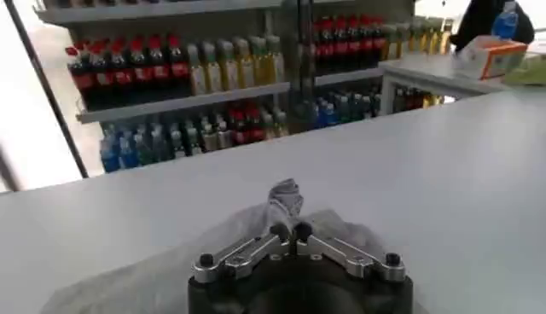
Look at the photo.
Pixel column 415, row 124 appears at a camera distance of 58.8 cm.
Pixel column 355, row 173 appears at a camera distance of 43.2 cm.
Pixel column 119, row 87 appears at a camera distance of 111.6 cm.
Pixel column 12, row 156 appears at a camera distance of 163.0 cm.
Pixel column 335, row 149 appears at a camera distance of 50.9 cm.
